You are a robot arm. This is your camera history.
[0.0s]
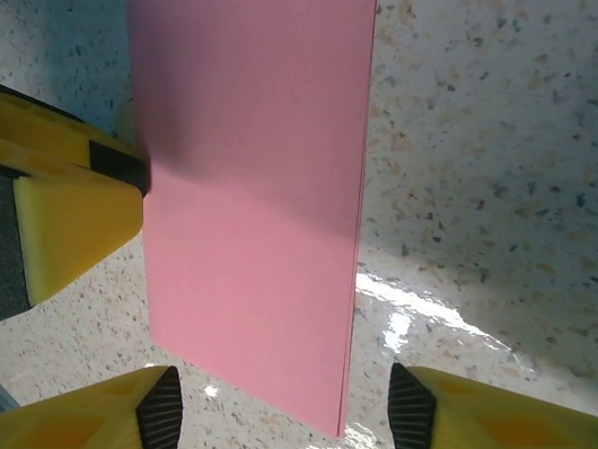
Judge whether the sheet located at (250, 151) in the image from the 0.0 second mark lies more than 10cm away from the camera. Yes.
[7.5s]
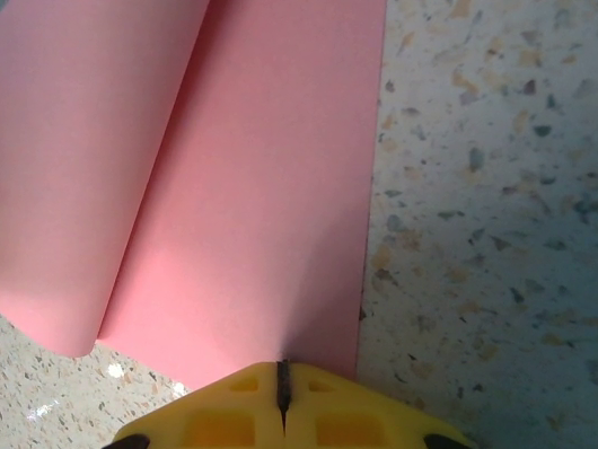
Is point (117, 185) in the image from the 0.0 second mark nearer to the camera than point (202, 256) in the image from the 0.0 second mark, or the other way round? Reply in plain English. It looks like point (117, 185) in the image from the 0.0 second mark is nearer.
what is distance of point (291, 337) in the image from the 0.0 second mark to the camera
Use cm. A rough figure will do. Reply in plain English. I'd estimate 14cm.
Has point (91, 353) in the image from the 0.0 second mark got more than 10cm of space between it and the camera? Yes.
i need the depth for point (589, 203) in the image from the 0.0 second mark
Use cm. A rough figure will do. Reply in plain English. 9cm or so.
